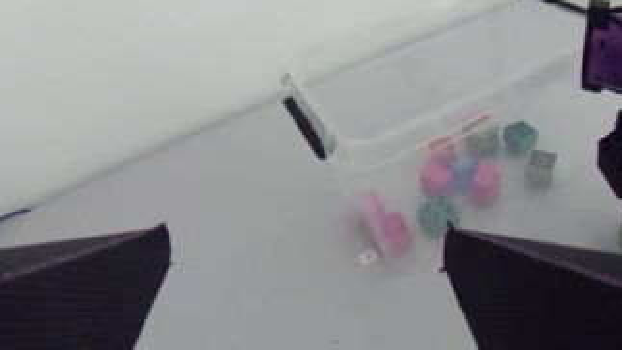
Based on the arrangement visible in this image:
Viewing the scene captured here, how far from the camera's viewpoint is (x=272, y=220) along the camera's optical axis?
1.663 feet

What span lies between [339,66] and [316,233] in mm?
181

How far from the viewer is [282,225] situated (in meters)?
0.496

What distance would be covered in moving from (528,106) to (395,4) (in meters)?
0.475

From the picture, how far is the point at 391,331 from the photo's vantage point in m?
0.362

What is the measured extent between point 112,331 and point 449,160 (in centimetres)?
28.7

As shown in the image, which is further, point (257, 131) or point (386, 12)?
point (386, 12)

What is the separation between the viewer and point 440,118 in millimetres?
282

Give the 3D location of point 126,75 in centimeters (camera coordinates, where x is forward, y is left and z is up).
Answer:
(61.9, 28.6, 14.8)

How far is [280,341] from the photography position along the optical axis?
38.3 centimetres

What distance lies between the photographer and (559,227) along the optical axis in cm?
38.4

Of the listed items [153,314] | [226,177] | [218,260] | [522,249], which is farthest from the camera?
[226,177]

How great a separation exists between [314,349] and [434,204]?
16.4 centimetres

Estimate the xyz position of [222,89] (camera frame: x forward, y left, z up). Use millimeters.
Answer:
(690, 144, 138)

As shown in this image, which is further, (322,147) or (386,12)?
(386,12)

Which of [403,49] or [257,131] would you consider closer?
[403,49]

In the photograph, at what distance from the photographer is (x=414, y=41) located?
0.443m

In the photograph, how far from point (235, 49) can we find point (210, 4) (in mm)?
84

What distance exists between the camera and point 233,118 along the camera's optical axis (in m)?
0.710

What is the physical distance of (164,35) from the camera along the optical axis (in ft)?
1.996

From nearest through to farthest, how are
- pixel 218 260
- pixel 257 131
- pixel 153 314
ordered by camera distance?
pixel 153 314, pixel 218 260, pixel 257 131

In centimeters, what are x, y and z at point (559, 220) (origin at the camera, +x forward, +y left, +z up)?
(39.0, -25.0, -5.2)

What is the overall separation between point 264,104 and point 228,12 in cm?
16.9
